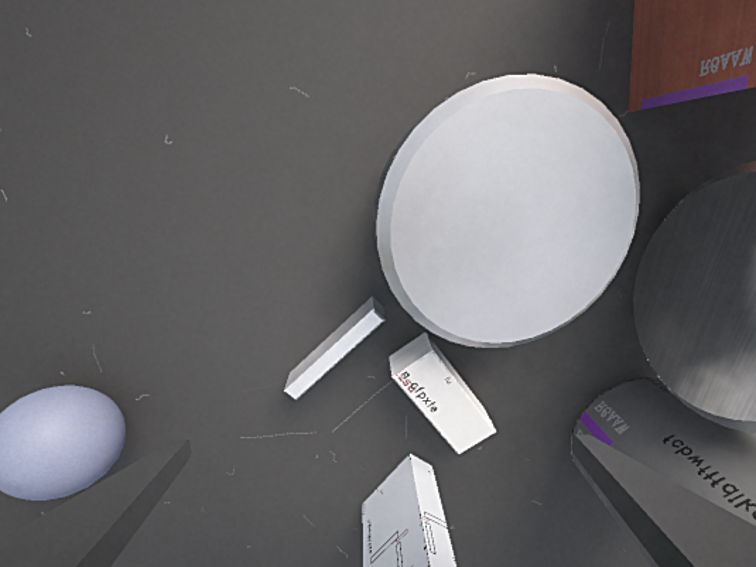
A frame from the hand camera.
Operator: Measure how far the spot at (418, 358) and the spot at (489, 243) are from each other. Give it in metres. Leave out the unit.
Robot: 0.055
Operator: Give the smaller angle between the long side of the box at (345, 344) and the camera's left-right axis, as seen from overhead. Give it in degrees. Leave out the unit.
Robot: 44
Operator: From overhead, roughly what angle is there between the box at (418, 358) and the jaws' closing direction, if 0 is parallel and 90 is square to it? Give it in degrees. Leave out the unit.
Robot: 54
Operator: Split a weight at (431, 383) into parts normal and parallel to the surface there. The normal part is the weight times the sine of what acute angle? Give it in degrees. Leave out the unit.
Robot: 90
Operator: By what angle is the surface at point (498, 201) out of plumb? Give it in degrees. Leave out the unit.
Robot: 90
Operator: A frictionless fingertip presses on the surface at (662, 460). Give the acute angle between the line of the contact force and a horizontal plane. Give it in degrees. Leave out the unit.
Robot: 0
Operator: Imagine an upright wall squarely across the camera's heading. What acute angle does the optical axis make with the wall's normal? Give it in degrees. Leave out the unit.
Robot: 73
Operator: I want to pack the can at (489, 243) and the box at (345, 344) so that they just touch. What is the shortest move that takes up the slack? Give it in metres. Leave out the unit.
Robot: 0.011
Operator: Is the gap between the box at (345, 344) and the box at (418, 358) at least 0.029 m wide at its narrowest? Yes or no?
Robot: No
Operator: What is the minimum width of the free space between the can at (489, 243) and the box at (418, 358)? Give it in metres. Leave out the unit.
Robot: 0.010
